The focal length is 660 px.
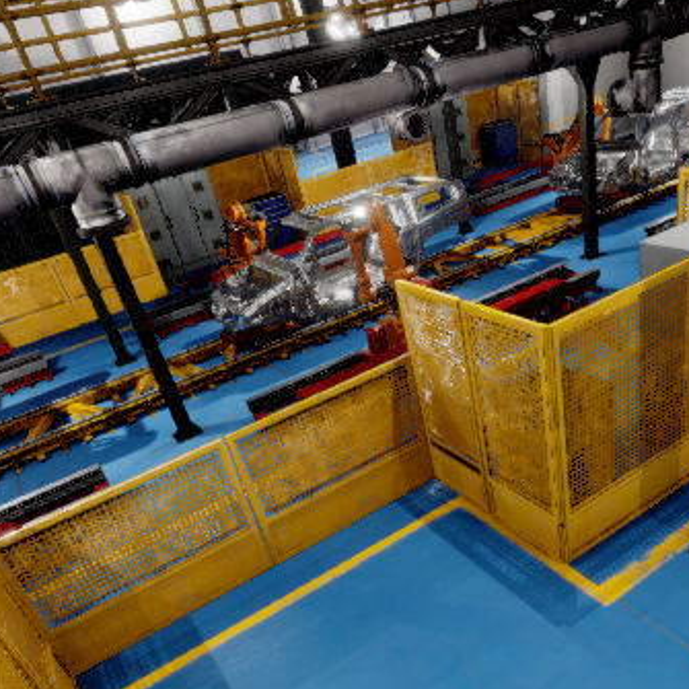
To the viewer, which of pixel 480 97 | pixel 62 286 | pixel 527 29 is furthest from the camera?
pixel 480 97

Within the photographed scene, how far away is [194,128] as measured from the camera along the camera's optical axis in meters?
8.20

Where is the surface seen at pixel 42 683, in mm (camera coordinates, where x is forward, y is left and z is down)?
(4534, 2113, 2397)

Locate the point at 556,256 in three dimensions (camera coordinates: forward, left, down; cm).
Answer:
(1290, -416, -165)

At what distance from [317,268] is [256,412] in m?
4.60

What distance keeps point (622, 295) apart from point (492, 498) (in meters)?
2.33

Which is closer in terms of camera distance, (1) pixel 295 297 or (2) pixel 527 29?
(1) pixel 295 297

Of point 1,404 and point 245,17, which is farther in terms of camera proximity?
point 245,17

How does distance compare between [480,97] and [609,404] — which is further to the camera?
[480,97]

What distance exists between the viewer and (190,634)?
5780 millimetres

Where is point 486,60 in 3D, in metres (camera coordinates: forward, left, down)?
(9.73, -2.02, -3.80)

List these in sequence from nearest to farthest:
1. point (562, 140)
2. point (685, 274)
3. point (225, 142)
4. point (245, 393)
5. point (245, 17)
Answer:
point (685, 274) < point (225, 142) < point (245, 393) < point (562, 140) < point (245, 17)

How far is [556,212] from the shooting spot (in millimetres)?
14898

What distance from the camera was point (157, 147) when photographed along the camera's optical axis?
315 inches

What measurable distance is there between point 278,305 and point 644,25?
285 inches

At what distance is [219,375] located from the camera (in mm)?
11014

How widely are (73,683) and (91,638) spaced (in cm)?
39

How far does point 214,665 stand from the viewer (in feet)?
17.6

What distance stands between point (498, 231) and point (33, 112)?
365 inches

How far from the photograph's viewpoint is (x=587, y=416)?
5.06m

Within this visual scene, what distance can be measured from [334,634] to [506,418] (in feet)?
7.77

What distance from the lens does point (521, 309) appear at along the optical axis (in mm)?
10083

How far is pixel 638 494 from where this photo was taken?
224 inches
